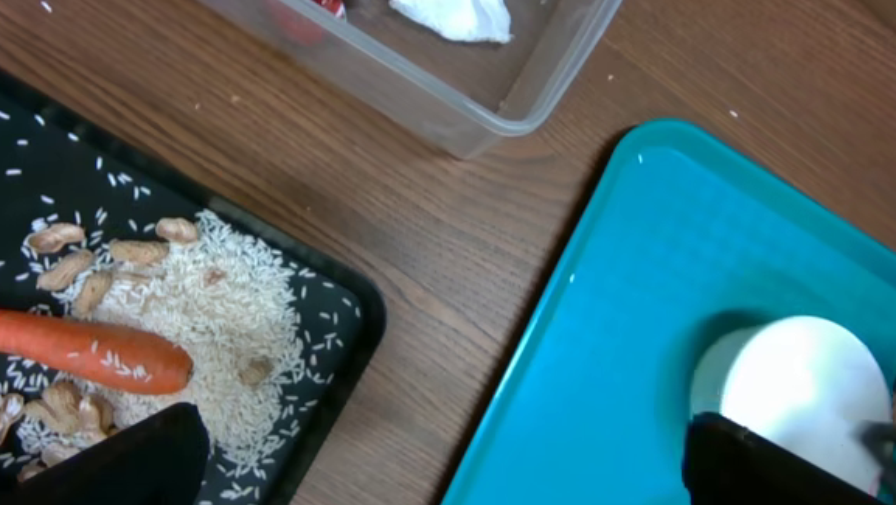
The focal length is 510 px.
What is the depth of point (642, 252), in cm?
34.1
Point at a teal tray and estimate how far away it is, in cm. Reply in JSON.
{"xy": [649, 283], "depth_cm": 34.0}
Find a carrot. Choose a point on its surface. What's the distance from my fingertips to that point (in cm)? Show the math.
Where the fingertips would meet: pixel (443, 432), depth: about 9.5 cm
Carrot: pixel (75, 345), depth: about 25.1 cm
Forward = object depth - fingertip depth = 25.1 - 9.5 = 15.6 cm
Right of the fingertips: about -18.6 cm
Down from the fingertips: about 1.3 cm
Total distance = sqrt(forward^2 + right^2 + down^2) = sqrt(15.6^2 + (-18.6)^2 + 1.3^2) = 24.3 cm
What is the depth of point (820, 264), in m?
0.368
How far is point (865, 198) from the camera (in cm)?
38.4
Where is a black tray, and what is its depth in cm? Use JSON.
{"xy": [13, 143], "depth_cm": 27.0}
